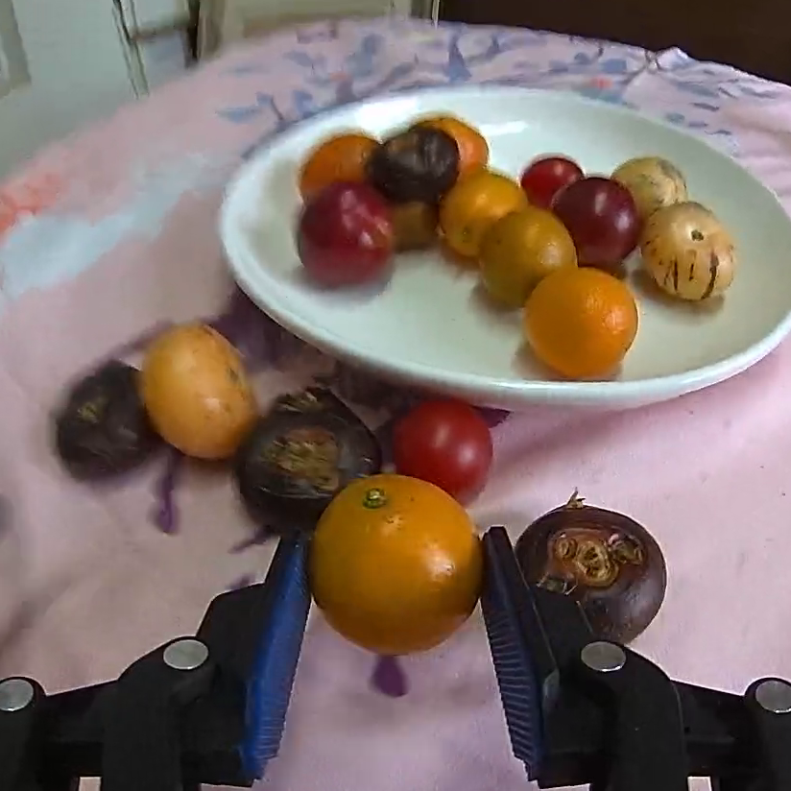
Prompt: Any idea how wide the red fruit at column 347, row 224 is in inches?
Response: 1.4

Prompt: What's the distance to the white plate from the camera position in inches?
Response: 8.5

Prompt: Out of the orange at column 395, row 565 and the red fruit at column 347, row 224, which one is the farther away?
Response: red fruit

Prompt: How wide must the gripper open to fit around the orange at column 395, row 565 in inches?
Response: 1.3

